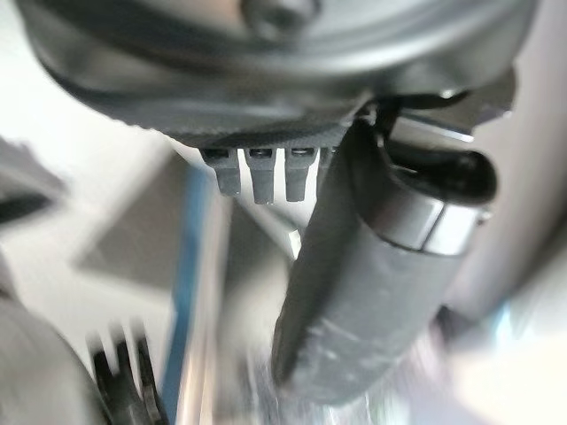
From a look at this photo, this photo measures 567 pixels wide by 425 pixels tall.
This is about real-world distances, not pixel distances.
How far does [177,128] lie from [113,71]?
0.02 meters

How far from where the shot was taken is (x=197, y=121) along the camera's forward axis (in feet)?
0.20

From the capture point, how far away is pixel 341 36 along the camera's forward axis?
41mm

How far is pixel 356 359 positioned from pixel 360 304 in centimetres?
1.9

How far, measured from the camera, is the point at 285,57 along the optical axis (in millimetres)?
44

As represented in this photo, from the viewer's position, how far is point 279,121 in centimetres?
6.0

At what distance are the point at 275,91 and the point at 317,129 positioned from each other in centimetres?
2.6

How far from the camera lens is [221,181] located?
0.464 feet

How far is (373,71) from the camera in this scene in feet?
0.15

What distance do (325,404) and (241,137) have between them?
9.0 centimetres

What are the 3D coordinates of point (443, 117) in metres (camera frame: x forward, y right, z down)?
(0.051, 0.028, -0.020)

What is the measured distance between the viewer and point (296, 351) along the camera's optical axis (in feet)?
0.24

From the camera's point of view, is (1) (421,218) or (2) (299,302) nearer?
(1) (421,218)

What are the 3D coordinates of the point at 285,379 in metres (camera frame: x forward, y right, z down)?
(0.080, -0.003, 0.046)

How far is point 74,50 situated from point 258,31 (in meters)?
0.03

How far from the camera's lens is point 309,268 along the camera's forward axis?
0.224 ft

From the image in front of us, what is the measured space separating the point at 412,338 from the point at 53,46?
0.300 feet

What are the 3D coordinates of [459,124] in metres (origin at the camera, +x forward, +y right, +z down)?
(0.051, 0.031, -0.019)

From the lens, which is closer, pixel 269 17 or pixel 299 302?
pixel 269 17

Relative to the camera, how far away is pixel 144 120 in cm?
6.0

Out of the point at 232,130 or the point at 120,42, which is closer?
the point at 120,42
